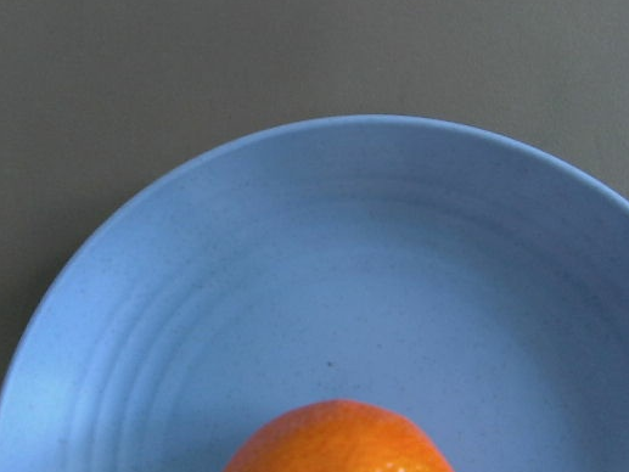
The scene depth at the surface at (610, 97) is 19.1 cm.
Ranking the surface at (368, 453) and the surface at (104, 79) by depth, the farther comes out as the surface at (104, 79).
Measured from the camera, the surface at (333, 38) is 19.9 cm away.
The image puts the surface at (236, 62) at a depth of 20.1 cm.
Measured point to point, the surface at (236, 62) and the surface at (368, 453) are 13.9 cm apart.
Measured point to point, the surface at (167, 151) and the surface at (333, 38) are 7.2 cm apart.
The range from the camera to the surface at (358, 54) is 19.8 cm.
